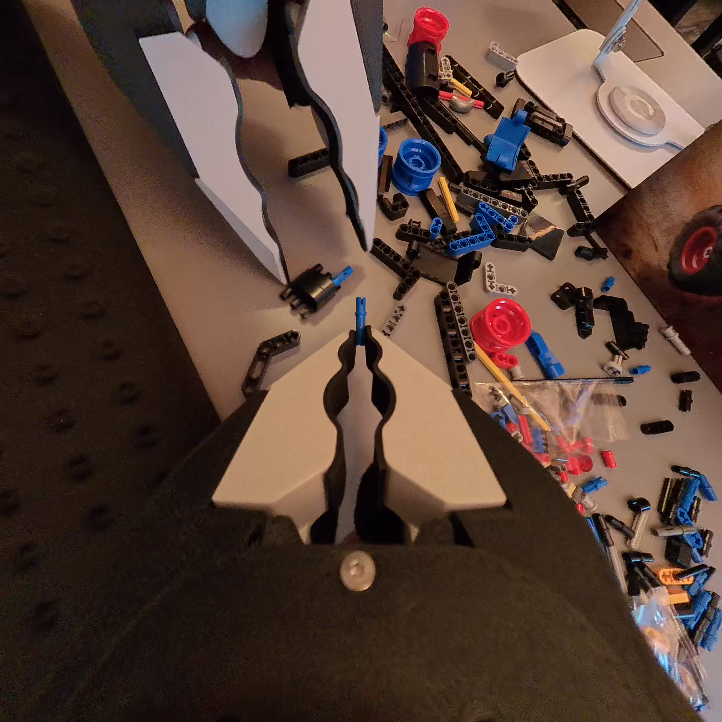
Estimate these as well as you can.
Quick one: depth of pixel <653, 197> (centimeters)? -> 21.2 centimeters
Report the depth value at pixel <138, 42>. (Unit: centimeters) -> 10.0 centimeters
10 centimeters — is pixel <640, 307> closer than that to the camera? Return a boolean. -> False
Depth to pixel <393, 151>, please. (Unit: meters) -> 0.232 meters
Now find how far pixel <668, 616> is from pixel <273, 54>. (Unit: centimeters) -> 33.4 centimeters
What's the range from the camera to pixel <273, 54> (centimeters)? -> 13.5 centimeters
